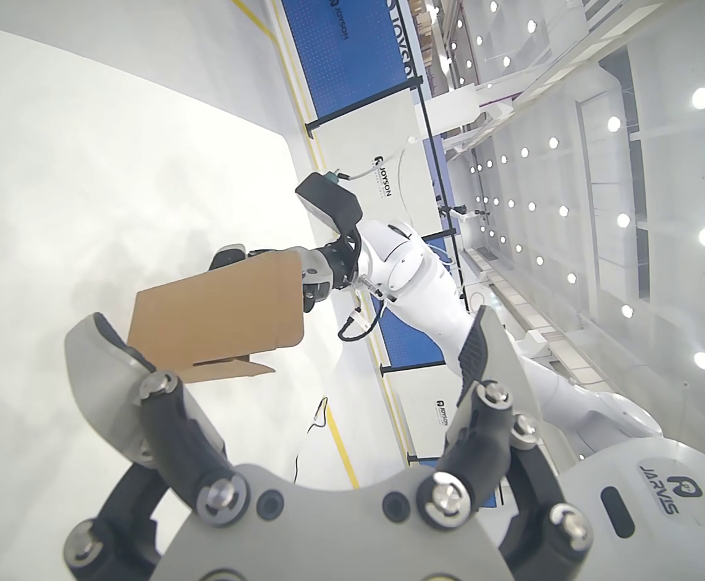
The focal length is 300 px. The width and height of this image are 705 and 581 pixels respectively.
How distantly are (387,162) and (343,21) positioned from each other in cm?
124.8

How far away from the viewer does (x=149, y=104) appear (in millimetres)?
328

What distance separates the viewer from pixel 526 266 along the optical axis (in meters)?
6.885

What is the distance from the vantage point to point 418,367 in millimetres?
3469

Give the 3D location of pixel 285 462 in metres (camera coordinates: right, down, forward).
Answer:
(-0.109, 0.278, 0.462)

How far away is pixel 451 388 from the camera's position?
3.436 m

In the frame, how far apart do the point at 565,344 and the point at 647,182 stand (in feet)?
10.649

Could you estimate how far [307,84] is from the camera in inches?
108.47

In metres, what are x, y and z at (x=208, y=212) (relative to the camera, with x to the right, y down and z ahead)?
(-0.200, -0.108, 0.398)

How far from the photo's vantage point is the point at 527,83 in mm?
4715

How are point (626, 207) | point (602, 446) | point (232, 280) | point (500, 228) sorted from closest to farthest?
point (232, 280)
point (602, 446)
point (626, 207)
point (500, 228)

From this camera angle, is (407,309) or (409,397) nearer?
(407,309)

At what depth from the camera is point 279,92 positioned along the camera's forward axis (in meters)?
2.487

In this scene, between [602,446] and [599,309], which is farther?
[599,309]

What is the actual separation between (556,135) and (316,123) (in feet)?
15.198

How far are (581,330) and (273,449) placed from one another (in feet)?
22.810

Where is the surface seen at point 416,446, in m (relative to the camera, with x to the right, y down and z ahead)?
(0.818, 2.002, 3.754)

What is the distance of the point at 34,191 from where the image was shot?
19.6 centimetres

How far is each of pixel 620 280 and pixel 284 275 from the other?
6.308 m

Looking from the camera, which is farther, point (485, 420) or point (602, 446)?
point (602, 446)

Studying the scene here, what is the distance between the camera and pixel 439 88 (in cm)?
596.9

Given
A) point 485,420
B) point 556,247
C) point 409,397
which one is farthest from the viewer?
point 556,247

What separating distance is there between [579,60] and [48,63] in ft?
19.225
